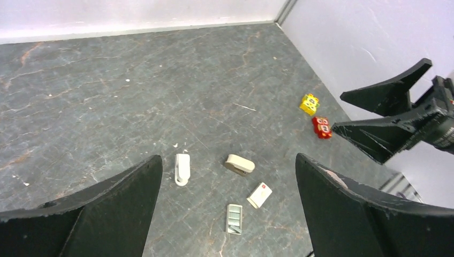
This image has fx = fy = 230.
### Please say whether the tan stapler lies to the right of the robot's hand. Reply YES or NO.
YES

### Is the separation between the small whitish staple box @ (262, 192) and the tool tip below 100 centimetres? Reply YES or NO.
YES

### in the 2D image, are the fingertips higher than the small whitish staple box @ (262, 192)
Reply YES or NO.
YES

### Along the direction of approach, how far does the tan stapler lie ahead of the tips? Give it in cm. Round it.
Roughly 19 centimetres

